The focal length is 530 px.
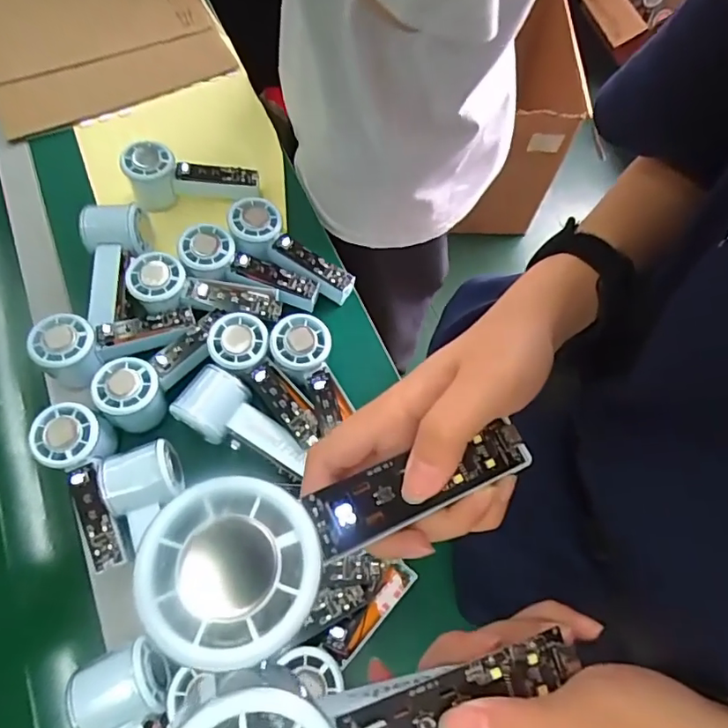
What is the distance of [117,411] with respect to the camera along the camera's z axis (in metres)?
0.474

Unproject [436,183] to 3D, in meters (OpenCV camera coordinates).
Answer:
(0.079, -0.195, 0.570)

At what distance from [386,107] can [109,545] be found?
460 mm

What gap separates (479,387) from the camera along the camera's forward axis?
0.650 feet

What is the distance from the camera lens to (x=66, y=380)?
1.738 ft

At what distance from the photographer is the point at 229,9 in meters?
1.026

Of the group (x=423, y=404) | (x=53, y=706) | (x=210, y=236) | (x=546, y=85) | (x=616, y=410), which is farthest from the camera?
(x=546, y=85)

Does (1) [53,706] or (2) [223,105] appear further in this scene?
(1) [53,706]

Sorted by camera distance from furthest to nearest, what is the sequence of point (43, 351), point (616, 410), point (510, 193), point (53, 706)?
point (510, 193) → point (53, 706) → point (43, 351) → point (616, 410)

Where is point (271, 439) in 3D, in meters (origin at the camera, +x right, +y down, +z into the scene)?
(-0.087, 0.071, 0.500)

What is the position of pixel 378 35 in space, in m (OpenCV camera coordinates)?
(0.011, -0.251, 0.404)

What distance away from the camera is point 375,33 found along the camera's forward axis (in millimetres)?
402

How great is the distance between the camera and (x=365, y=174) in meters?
0.570

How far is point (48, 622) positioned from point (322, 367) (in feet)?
3.076

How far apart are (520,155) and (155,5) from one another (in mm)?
810

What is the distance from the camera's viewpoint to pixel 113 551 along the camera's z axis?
44.9 centimetres

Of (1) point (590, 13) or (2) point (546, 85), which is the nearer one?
(2) point (546, 85)

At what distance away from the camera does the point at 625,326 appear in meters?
0.278

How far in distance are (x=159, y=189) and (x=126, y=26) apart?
1.329ft

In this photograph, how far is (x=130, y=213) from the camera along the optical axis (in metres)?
0.565

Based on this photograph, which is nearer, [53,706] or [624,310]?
[624,310]

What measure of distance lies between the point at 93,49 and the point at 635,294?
36.17 inches

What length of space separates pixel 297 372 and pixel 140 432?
16.8 centimetres
